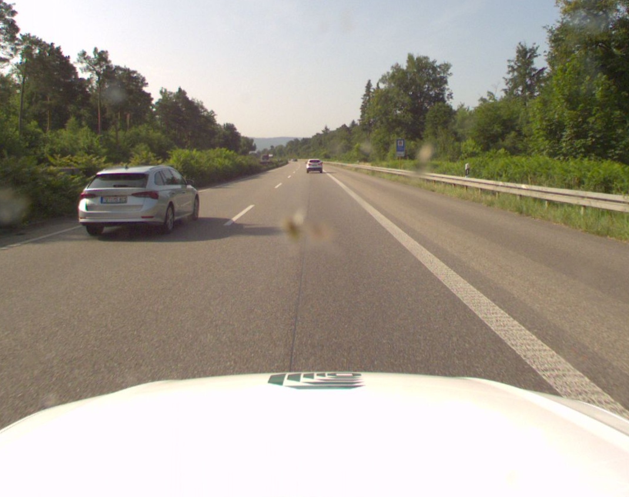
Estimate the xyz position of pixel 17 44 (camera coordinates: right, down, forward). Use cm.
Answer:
(-3235, -2178, 5876)

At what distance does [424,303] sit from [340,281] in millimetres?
1381

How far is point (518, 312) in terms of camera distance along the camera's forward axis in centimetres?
574

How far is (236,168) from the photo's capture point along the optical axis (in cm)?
4781

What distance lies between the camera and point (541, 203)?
15.2 metres

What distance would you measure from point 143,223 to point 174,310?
485cm

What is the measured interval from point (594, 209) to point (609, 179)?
252cm

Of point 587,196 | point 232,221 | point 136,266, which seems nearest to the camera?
point 136,266

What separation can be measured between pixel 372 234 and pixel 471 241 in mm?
1970

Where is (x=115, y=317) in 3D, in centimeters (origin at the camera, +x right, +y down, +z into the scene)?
(-195, 63, 571)

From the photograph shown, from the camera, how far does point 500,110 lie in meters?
77.7

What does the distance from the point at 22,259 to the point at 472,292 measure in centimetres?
691

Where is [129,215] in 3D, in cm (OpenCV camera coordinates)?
(-319, -59, 979)

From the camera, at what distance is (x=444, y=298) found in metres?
6.23

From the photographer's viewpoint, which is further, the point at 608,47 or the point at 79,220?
the point at 608,47

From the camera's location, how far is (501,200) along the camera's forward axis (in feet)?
56.4

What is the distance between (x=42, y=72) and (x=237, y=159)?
3653 cm

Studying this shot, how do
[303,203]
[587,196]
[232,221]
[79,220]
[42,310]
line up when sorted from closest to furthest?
[42,310] → [79,220] → [587,196] → [232,221] → [303,203]

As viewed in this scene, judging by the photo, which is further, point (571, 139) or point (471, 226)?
point (571, 139)

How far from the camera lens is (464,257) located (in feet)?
28.6

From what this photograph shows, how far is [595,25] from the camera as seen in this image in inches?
1657

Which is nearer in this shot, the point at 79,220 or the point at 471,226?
the point at 79,220

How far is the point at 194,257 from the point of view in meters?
9.01
